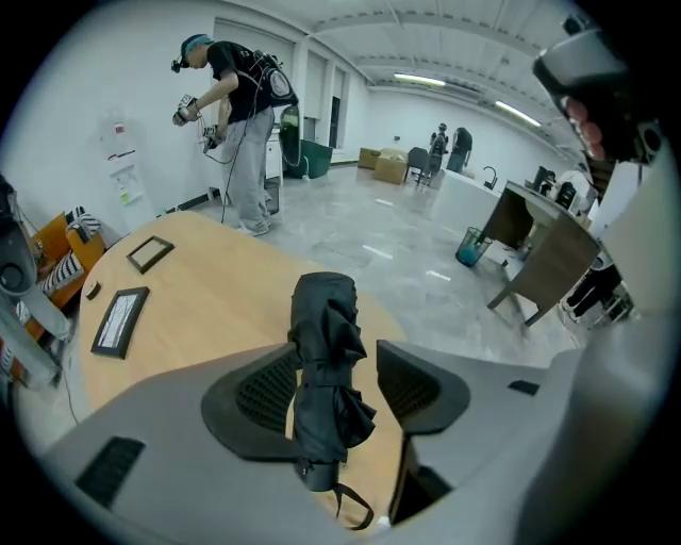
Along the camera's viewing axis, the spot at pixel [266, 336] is 0.201 m out.
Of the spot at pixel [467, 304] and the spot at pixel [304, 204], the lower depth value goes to the spot at pixel [467, 304].
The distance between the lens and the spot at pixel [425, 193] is 2.684 m.
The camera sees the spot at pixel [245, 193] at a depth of 0.887 m.
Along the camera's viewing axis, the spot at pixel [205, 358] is 0.161 m out.
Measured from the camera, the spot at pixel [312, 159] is 2.117 m away.
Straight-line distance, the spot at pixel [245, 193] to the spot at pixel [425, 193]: 3.027 m.
